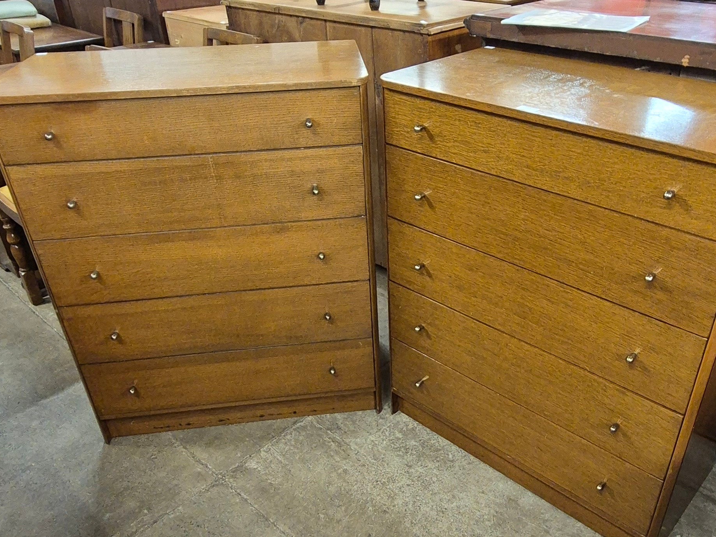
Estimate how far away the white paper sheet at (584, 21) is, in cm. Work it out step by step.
Endpoints: (512, 16), (642, 24)
Physical span ≈ 33.8 cm
Span in the image = √((642 - 512)² + (24 - 16)²) = 130 px
Focal length ≈ 610 px
Depth = focal length · physical span / span in the image = 610 · 33.8 / 130 = 158.6 cm
